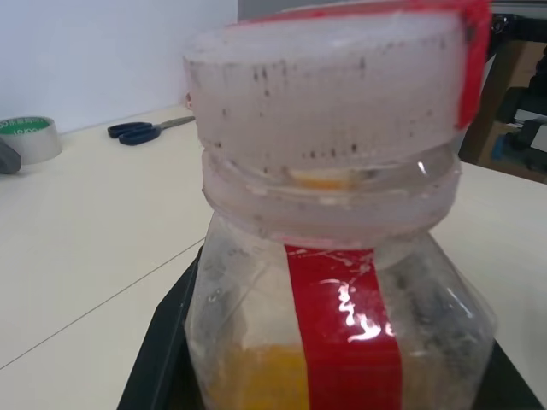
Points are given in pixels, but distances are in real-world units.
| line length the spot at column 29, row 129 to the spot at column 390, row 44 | 608 mm |
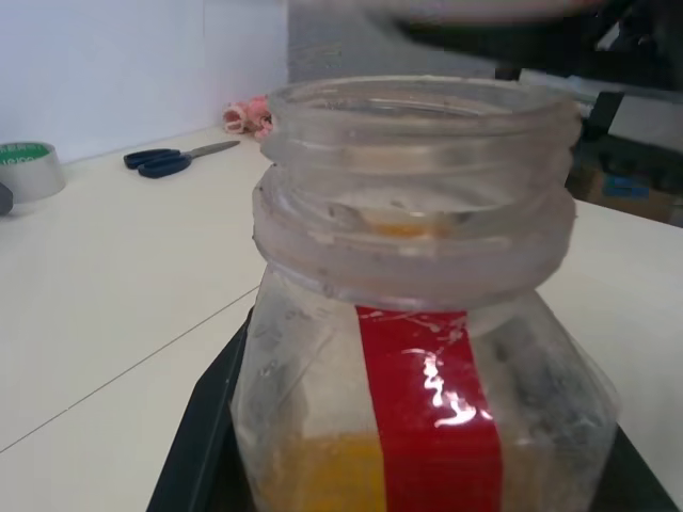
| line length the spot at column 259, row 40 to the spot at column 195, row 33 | 139 mm |
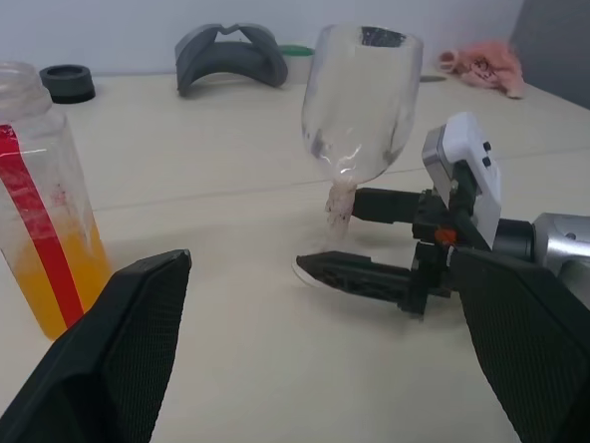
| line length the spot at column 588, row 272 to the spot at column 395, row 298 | 105 mm |
